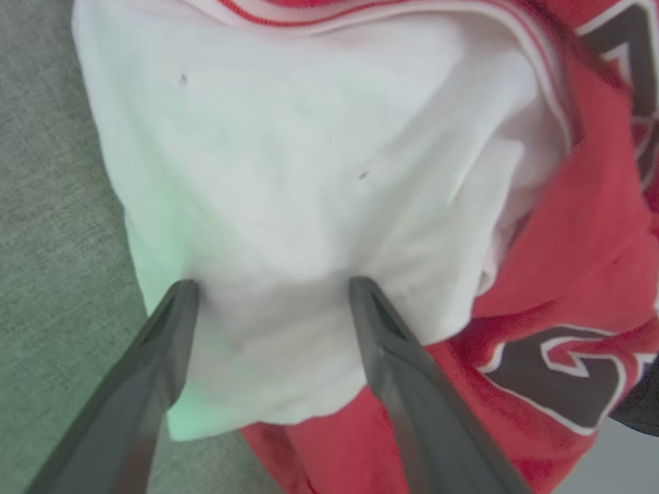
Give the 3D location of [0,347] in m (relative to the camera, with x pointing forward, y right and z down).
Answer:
(0.103, -0.097, 0.030)

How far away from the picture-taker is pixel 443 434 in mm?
67

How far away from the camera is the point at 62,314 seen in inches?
4.32

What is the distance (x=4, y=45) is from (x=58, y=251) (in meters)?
0.06

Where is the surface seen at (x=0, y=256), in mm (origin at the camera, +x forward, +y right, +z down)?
(101, -96, 3)

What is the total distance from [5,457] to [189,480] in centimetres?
6.0

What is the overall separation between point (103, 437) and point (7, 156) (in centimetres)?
9.2

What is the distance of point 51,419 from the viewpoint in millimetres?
111

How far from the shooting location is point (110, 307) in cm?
11.6

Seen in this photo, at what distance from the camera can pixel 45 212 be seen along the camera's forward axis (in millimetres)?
105

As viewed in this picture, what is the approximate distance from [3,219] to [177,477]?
104 millimetres

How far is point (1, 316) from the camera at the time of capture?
0.10 m

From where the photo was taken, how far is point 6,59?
0.10 m

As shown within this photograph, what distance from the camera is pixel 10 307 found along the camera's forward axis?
10.3 centimetres

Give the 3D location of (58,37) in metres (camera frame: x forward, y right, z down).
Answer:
(0.104, -0.082, -0.064)

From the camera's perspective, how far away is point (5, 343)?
0.10 metres
